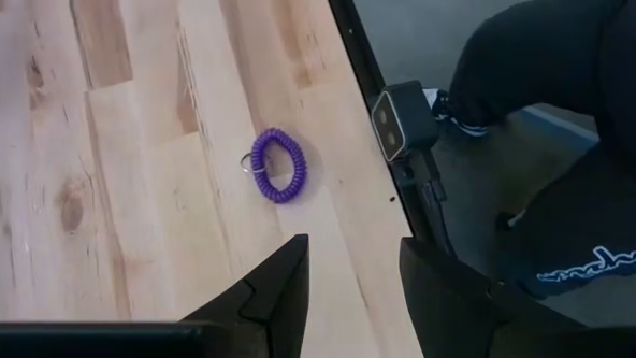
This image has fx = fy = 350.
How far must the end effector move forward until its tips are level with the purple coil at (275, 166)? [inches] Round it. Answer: Roughly 7 inches
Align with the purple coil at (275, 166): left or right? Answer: Left
